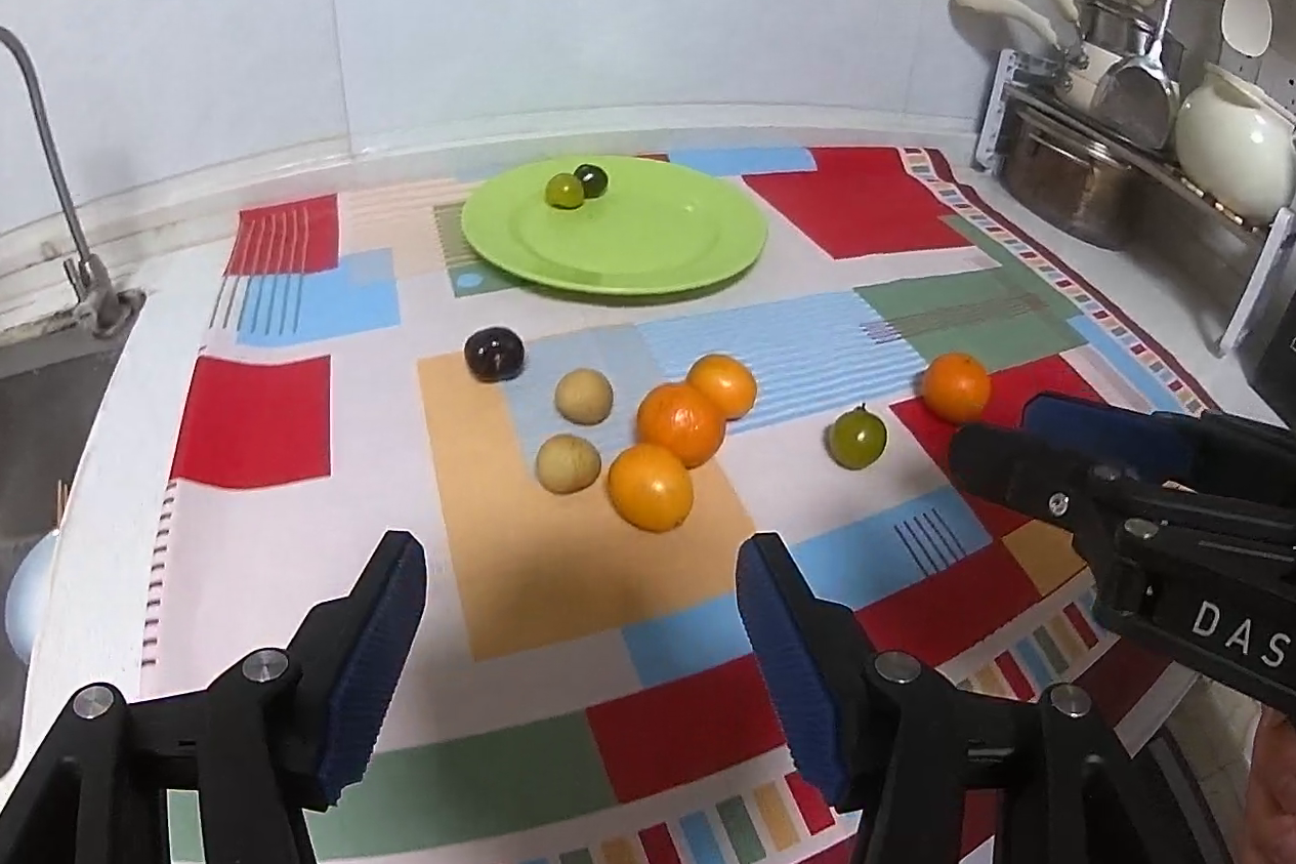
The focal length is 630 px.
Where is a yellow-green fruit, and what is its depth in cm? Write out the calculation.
Position in the image: (568, 462)
Edges: (535, 464), (600, 464)
Size in pixels = 600 − 535 = 65 px
Physical size ≈ 2.8 cm
Depth = focal length × physical size / size in pixels = 630 × 2.8 / 65 = 27.1 cm
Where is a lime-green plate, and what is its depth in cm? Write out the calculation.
Position in the image: (670, 225)
Edges: (462, 225), (766, 225)
Size in pixels = 766 − 462 = 304 px
Physical size ≈ 21.8 cm
Depth = focal length × physical size / size in pixels = 630 × 21.8 / 304 = 45.2 cm
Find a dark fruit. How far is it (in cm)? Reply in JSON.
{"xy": [494, 351], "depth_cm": 31.7}
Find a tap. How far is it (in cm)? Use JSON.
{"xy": [101, 304], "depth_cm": 38.0}
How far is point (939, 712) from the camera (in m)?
0.062
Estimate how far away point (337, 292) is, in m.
0.396
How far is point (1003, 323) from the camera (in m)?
0.388
